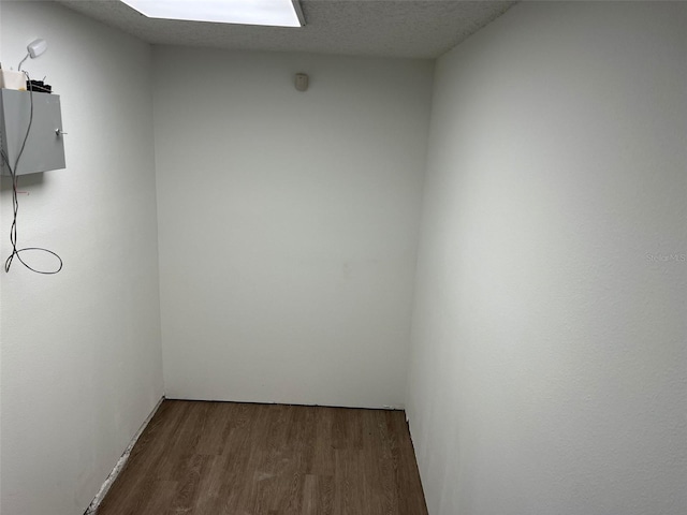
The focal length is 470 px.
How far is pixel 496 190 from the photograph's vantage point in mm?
1755

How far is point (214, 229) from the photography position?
3.23 metres

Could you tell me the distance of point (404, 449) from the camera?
3.14 m

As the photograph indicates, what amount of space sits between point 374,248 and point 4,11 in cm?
228

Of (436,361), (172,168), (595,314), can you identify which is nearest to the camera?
(595,314)

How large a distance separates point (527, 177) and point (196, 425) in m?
2.78

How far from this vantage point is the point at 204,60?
9.71 ft

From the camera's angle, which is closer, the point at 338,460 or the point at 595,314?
the point at 595,314

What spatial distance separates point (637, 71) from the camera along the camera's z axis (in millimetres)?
961

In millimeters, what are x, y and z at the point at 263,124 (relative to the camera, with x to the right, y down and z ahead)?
(-520, -862, 3061)

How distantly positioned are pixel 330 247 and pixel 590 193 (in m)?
2.27

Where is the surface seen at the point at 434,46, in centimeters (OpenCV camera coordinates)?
(49, -113, 253)

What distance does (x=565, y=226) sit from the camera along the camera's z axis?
1.22 metres

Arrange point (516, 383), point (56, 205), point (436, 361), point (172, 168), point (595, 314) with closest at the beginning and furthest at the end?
point (595, 314)
point (516, 383)
point (56, 205)
point (436, 361)
point (172, 168)

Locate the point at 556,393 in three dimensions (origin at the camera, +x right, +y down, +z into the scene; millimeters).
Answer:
(554, 353, 1223)

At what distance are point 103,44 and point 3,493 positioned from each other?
2041mm

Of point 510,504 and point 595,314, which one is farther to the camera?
point 510,504

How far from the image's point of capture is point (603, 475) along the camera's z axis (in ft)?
3.29

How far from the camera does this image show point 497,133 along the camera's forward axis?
5.85 ft

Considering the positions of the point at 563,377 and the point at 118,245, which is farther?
the point at 118,245

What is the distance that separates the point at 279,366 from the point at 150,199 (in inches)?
58.8

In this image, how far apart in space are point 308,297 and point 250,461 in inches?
44.4

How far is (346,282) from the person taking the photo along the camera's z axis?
10.9 feet
